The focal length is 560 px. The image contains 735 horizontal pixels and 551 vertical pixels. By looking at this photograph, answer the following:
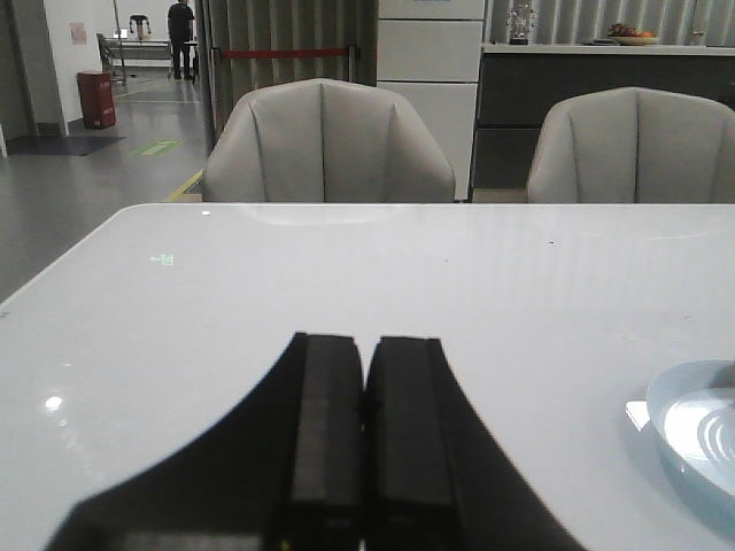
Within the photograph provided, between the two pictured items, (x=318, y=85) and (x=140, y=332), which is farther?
(x=318, y=85)

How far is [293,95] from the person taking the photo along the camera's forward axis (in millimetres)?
1152

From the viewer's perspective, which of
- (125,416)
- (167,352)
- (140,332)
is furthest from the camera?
(140,332)

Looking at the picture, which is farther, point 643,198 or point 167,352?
point 643,198

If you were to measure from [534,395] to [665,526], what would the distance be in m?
0.129

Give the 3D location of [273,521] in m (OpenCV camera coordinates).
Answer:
(-0.011, 0.030, 0.064)

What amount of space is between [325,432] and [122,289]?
58.5 centimetres

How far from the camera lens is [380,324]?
53.9cm

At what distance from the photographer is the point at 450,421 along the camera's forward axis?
88 mm

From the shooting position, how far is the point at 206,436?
0.257ft

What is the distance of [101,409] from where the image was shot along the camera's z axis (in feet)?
1.366

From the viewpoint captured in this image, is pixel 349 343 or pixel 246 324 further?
pixel 246 324

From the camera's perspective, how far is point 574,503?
336 millimetres

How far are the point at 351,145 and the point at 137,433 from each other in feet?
2.792

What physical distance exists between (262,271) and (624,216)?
0.558m

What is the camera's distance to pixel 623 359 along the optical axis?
0.485 metres

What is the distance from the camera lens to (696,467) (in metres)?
0.344

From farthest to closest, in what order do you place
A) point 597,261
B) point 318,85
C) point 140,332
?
point 318,85 → point 597,261 → point 140,332

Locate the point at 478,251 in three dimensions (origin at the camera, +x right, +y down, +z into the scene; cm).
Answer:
(14.1, 0.2, 72.1)

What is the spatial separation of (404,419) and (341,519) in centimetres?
2.0

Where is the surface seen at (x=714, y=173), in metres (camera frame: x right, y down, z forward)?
(0.641, -0.141, 1.051)

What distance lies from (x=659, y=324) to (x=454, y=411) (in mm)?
528

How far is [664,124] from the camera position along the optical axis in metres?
1.083
